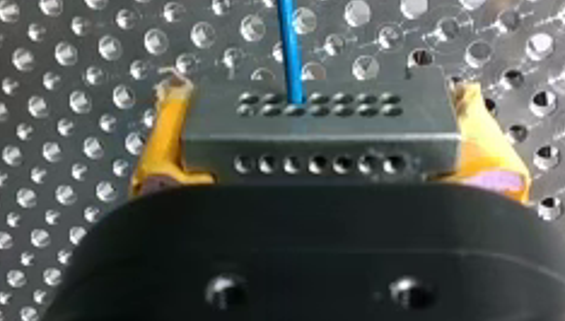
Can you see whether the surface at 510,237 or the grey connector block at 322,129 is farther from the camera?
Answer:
The grey connector block at 322,129
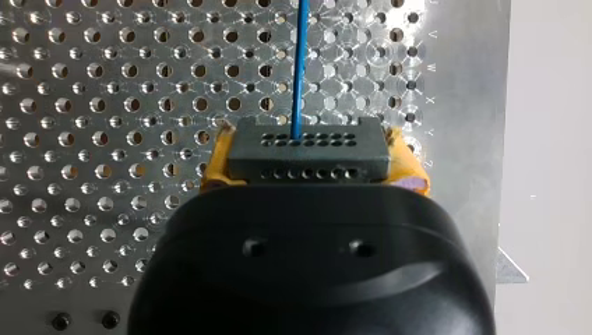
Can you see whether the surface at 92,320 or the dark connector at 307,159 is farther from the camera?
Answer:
The surface at 92,320
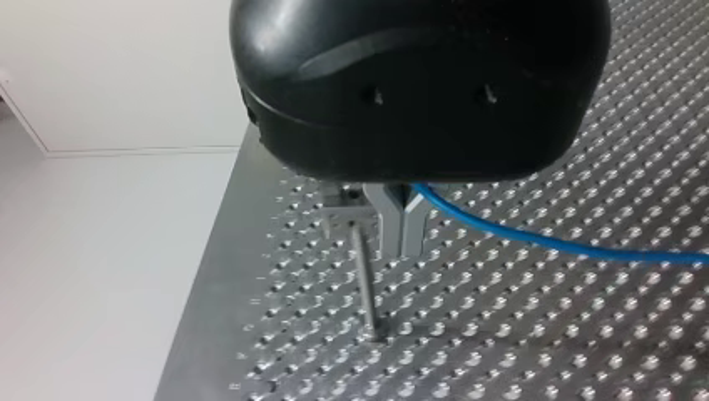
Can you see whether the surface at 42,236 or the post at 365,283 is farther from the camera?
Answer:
The surface at 42,236
